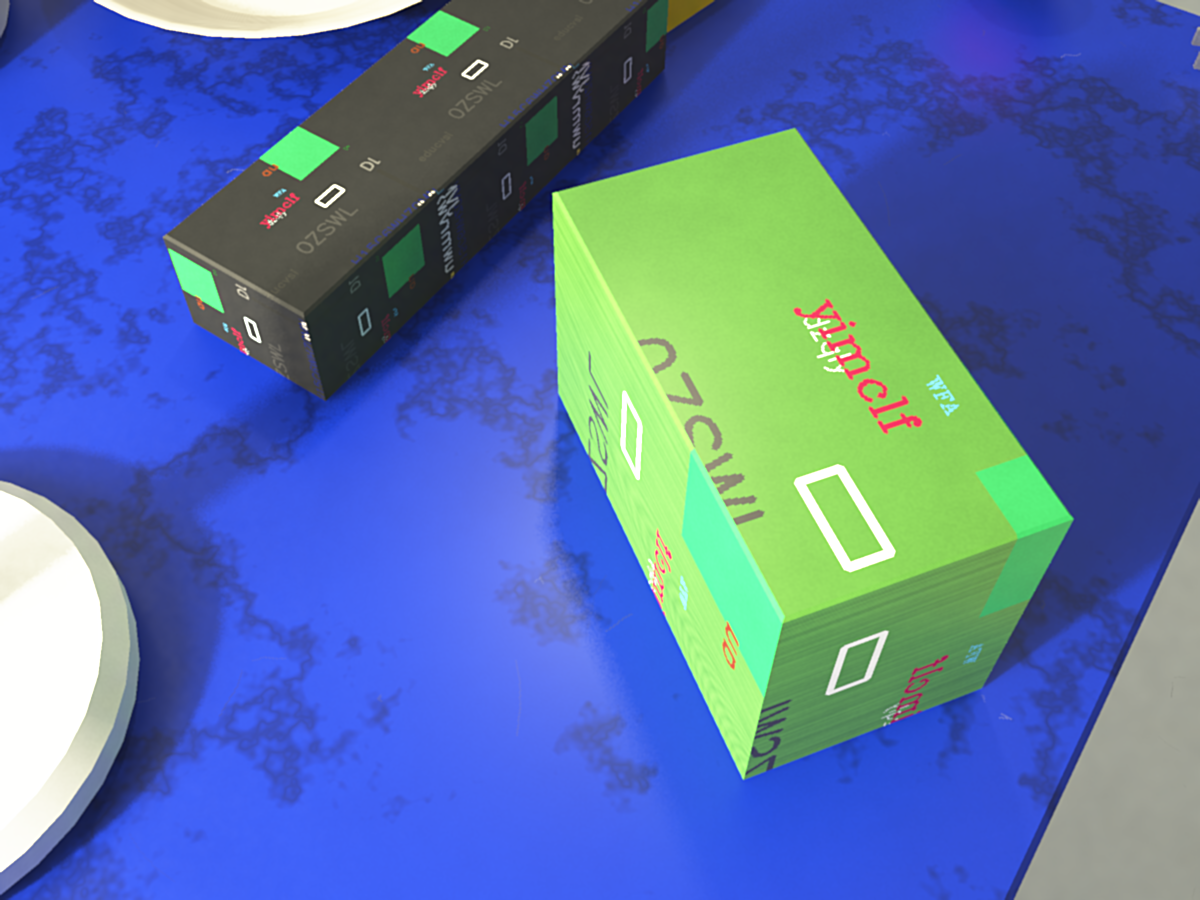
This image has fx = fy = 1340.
The depth of pixel (923, 671) is 29.6 cm.
The estimated depth of the box at pixel (407, 177) from the camera is 37.2 cm.
Pixel (117, 578) sits 32.3 cm from the camera.
Measured from the camera, pixel (1170, 378) is 37.9 cm away.
The camera sees pixel (449, 746) at a depth of 31.3 cm.
Of pixel (795, 245) and pixel (757, 578), the one in front from the camera's view is pixel (757, 578).
The distance separating the box at pixel (407, 177) and pixel (449, 746) is roughly 15.7 cm.
